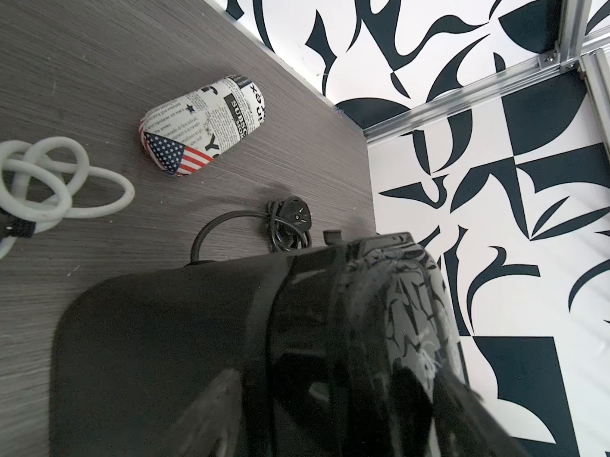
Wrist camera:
Prompt: Taking depth into account, what's the distance between the spot at pixel (403, 37) and the spot at pixel (591, 166)?
[a] 98.9 cm
[b] 155.1 cm
[c] 63.1 cm
[d] 40.3 cm
Response: [d] 40.3 cm

Prompt: How far into the scene is the spot at pixel (412, 44), counting from the camera?
[a] 80.7 cm
[b] 210.2 cm
[c] 50.0 cm
[d] 130.3 cm
Response: [c] 50.0 cm

Prompt: From this vantage point, how far off is the spot at pixel (403, 37)?
[a] 48.7 cm
[b] 78.0 cm
[c] 30.4 cm
[d] 19.0 cm
Response: [a] 48.7 cm

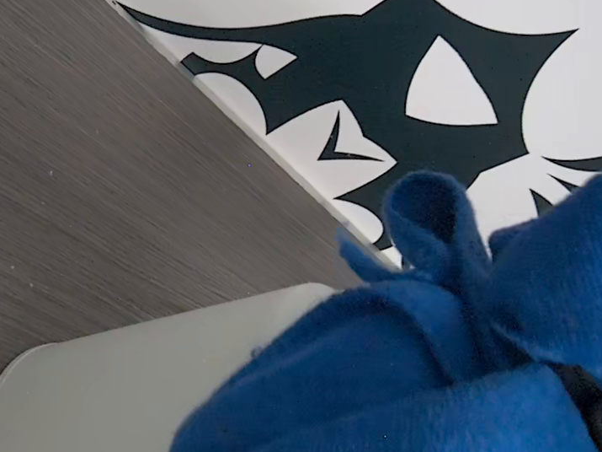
Prompt: Taking depth into account, what's the distance between the spot at pixel (99, 134) and the spot at pixel (259, 169)?
[a] 18.9 cm
[b] 11.2 cm
Response: [a] 18.9 cm

Prompt: How far into the scene is the spot at pixel (259, 169), counting from the camera?
[a] 109.9 cm
[b] 54.7 cm
[c] 443.9 cm
[d] 220.9 cm
Response: [b] 54.7 cm

Prompt: From this vantage point, how far off is the spot at pixel (548, 174)?
[a] 34.6 cm
[b] 9.6 cm
[c] 18.2 cm
[d] 65.6 cm
Response: [d] 65.6 cm

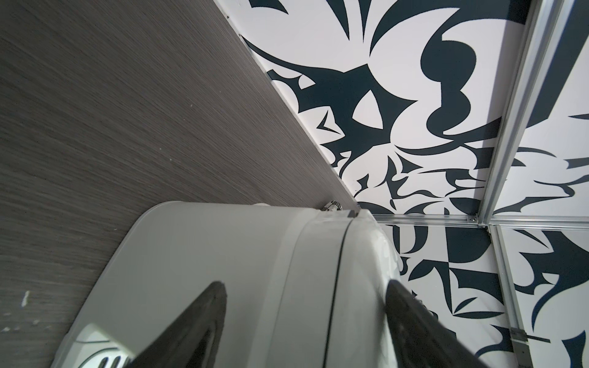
Prompt: Taking depth into account, what's the distance between the spot at pixel (134, 296) and the spot at pixel (467, 219)?
[a] 99.2 cm
[b] 162.4 cm
Response: [a] 99.2 cm

Prompt: How far into the scene is the spot at pixel (352, 274), counting from the camera?
[a] 9.3 cm
[b] 4.3 cm
Response: [a] 9.3 cm

Prompt: From this vantage point, how far off is the spot at pixel (467, 238)?
[a] 46.4 cm
[b] 77.9 cm
Response: [b] 77.9 cm

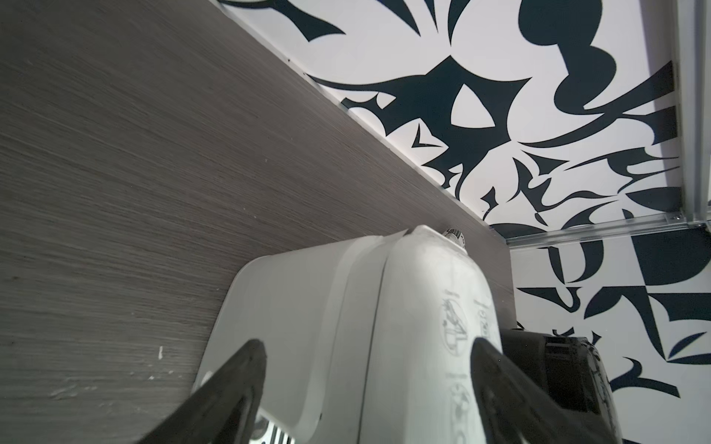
Prompt: Taking depth into account, what's the distance between the spot at pixel (502, 421) and the spot at pixel (309, 21)?
[a] 10.7 cm
[b] 43.8 cm
[c] 21.7 cm
[d] 88.6 cm
Response: [b] 43.8 cm

Prompt: How far into the scene is the spot at pixel (498, 80), counting from the camera?
[a] 21.6 cm
[b] 11.6 cm
[c] 6.2 cm
[d] 40.2 cm
Response: [d] 40.2 cm

Prompt: From this vantage point, how far off is the spot at pixel (113, 182)?
[a] 5.0 cm
[b] 22.2 cm
[c] 10.5 cm
Response: [b] 22.2 cm

